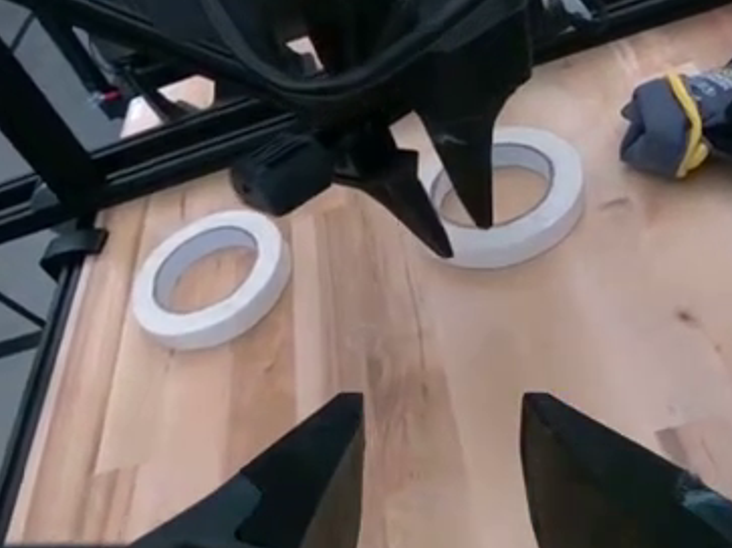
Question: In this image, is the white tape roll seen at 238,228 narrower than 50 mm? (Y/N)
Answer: N

